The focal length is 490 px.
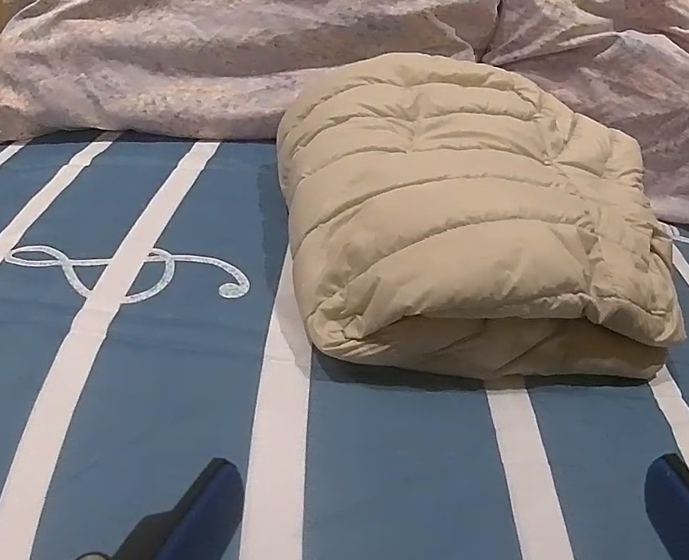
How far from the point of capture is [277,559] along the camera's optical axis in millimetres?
188

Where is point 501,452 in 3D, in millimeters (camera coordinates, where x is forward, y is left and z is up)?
(245, -84, -94)

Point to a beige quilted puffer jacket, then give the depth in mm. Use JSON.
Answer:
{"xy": [477, 230], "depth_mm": 259}

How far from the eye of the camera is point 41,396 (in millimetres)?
238

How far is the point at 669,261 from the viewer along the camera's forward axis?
1.022ft

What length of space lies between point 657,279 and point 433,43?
0.363 meters

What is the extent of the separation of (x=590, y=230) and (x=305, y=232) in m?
0.184

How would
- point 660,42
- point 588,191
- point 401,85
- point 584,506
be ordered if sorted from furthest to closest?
1. point 660,42
2. point 401,85
3. point 588,191
4. point 584,506

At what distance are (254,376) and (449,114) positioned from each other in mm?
244

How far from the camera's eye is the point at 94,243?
0.353 meters

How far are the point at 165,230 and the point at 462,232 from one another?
0.782 feet

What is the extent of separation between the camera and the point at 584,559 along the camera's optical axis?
0.193 meters

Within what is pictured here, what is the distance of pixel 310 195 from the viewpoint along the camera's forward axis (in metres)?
0.317

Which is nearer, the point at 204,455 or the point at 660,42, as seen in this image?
the point at 204,455

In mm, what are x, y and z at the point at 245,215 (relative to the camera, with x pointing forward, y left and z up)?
(404, 84, 54)

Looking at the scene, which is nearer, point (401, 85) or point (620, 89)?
point (401, 85)

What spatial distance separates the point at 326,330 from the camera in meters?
0.269

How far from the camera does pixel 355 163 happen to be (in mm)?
316
